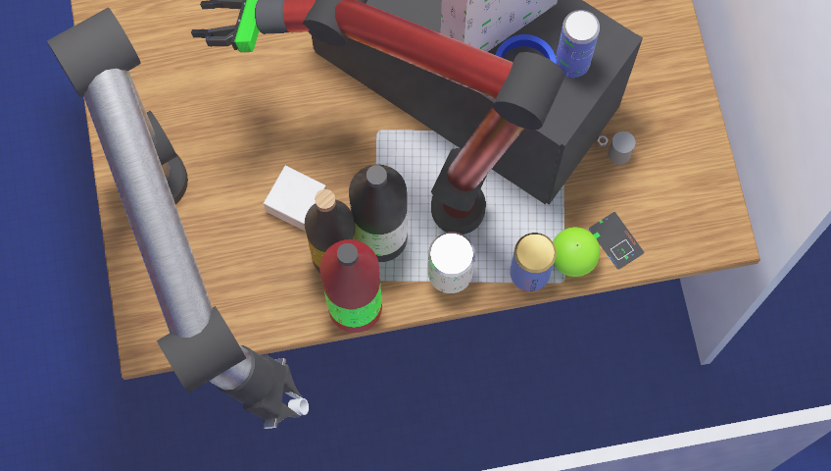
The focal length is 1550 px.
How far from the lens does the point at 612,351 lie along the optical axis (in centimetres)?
334.8

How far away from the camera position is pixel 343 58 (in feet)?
8.509

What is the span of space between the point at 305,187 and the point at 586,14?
58.3cm

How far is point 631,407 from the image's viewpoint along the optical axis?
331.3cm

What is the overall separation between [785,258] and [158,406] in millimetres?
1415

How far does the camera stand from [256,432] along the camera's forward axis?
3.298m

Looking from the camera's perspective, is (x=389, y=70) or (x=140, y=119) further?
(x=389, y=70)

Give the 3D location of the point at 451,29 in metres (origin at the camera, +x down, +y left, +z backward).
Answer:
(-0.300, -0.052, -2.269)

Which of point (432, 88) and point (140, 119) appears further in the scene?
point (432, 88)

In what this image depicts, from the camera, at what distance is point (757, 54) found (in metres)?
2.522

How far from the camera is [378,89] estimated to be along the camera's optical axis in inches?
103.04

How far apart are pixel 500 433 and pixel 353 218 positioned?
3.460 ft

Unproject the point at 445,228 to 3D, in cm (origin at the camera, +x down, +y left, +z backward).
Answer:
(-1.2, -4.9, -254.5)

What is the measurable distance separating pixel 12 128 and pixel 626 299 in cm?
142.3

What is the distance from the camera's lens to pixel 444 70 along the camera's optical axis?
81.09 inches

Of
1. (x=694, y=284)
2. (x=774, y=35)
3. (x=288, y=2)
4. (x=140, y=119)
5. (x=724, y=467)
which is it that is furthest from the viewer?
(x=694, y=284)

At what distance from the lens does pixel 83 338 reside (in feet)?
11.013
